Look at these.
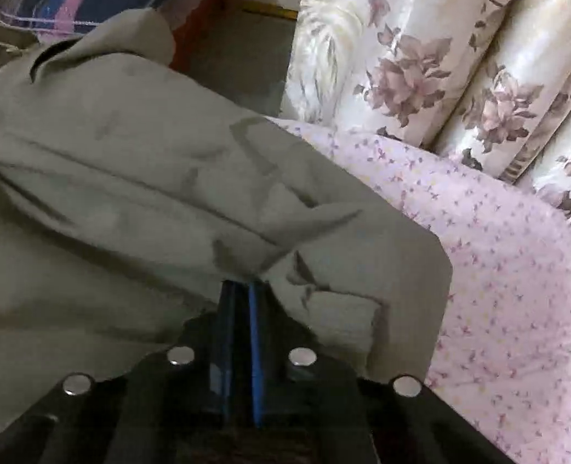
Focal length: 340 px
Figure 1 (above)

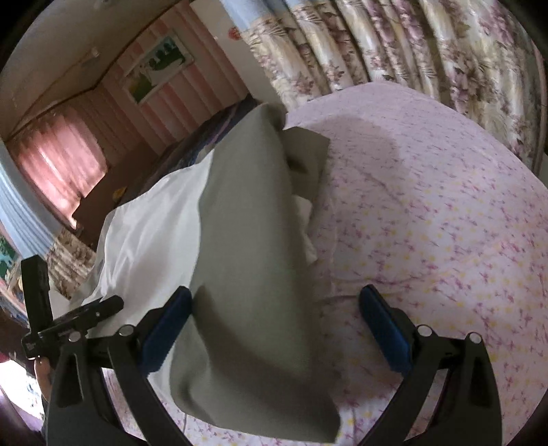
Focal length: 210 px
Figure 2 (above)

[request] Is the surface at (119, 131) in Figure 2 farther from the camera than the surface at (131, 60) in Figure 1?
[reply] Yes.
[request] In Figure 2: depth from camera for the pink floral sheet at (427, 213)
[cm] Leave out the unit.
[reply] 12.1
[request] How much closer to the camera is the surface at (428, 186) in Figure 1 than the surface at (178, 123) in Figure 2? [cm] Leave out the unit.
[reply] 275.4
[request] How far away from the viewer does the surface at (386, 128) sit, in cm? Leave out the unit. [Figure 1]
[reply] 20.6
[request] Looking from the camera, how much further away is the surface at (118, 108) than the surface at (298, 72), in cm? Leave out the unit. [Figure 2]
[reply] 216.8
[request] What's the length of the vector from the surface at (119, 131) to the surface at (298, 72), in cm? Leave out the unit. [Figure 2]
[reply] 378.4
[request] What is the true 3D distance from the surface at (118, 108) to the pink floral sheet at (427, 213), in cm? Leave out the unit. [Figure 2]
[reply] 432.9
